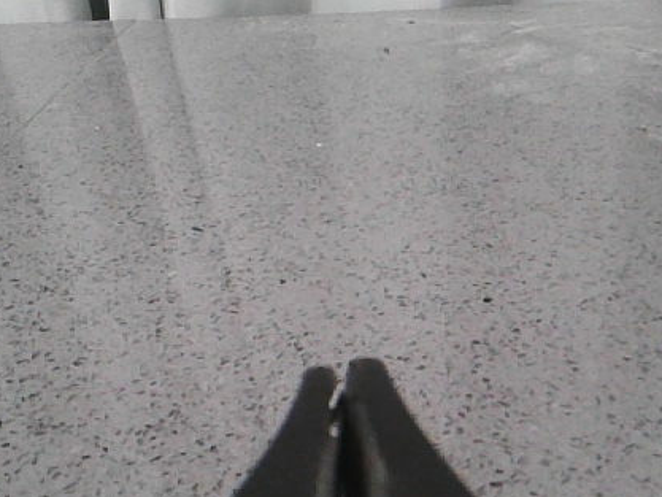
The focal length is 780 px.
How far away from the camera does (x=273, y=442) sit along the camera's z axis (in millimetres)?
94

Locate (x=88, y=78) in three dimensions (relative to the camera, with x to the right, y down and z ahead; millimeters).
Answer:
(-160, -112, 516)

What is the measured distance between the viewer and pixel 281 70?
51.4cm

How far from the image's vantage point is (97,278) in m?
0.300

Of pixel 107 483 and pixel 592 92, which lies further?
pixel 592 92

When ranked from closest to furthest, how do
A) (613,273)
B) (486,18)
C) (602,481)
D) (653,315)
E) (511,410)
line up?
(602,481) < (511,410) < (653,315) < (613,273) < (486,18)

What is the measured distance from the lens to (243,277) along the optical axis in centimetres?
29.6

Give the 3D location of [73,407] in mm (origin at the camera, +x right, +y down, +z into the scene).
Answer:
(-77, 47, 239)

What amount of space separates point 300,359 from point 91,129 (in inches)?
9.66

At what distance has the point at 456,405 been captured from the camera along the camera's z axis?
229 mm

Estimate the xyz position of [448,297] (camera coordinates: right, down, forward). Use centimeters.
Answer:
(4.1, 1.7, 27.6)

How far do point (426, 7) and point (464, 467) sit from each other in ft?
1.635

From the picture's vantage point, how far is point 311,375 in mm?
245

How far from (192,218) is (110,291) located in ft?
0.193

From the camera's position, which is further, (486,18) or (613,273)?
(486,18)

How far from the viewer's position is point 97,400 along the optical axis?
240 millimetres

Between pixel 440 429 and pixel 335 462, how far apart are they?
0.137 metres

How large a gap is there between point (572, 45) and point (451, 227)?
27.0cm

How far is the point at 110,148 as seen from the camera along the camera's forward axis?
0.412 metres

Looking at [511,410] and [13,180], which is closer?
[511,410]

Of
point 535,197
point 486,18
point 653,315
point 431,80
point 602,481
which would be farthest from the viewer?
point 486,18

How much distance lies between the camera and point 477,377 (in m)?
0.240

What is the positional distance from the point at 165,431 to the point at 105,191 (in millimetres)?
170
